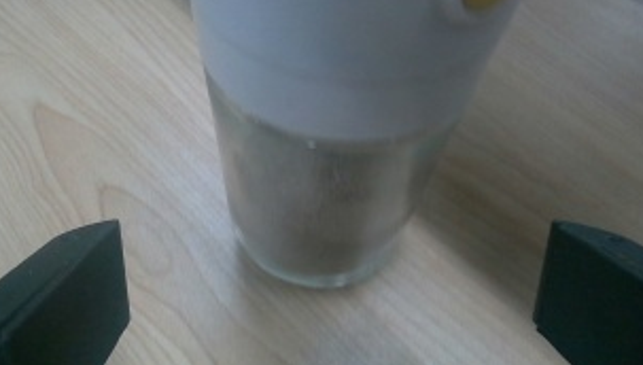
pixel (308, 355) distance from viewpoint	13.2 centimeters.
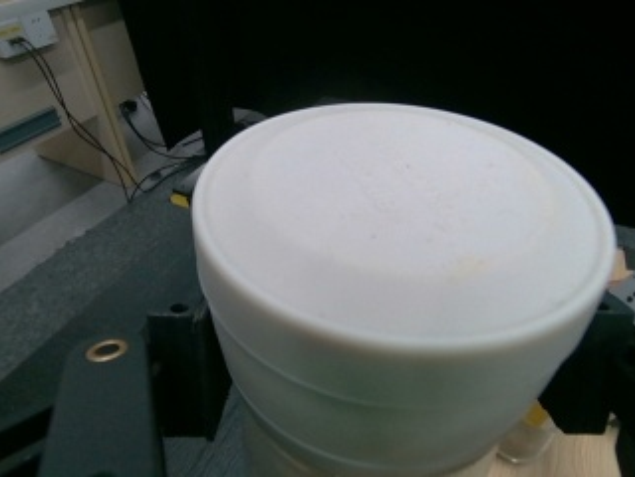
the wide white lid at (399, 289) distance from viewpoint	5.9 centimeters.
